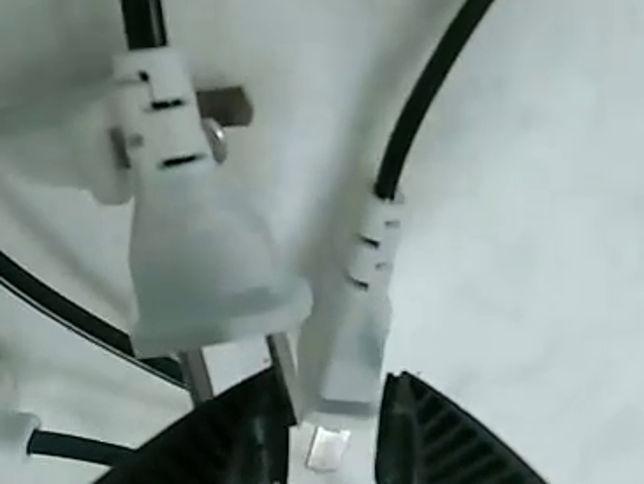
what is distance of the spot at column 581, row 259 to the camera 13.0 cm
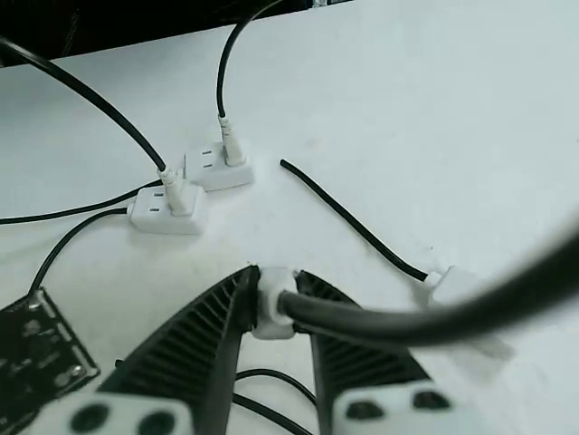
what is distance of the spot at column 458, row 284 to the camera 22.1 cm
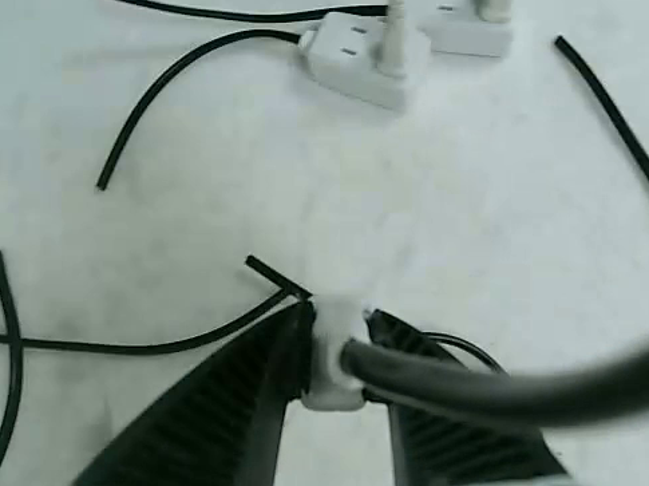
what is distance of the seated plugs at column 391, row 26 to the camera 22.4 cm
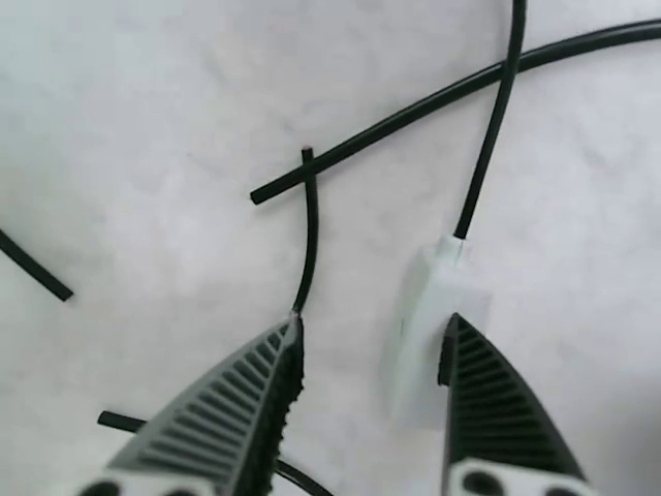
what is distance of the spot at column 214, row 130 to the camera 14.2 cm
